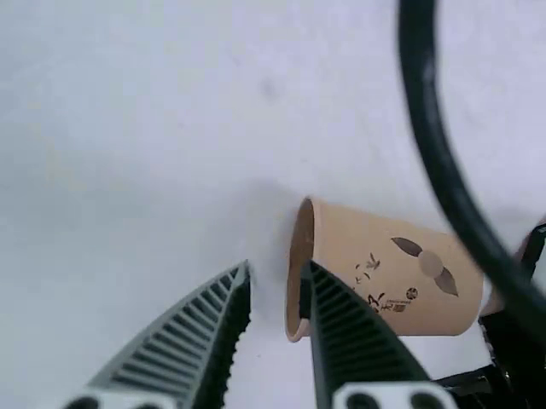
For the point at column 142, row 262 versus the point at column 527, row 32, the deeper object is the point at column 142, row 262.
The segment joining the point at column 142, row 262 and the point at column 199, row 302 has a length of 136 mm.
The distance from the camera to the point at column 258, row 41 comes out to 185 mm.
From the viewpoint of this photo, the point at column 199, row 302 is 112 mm away.
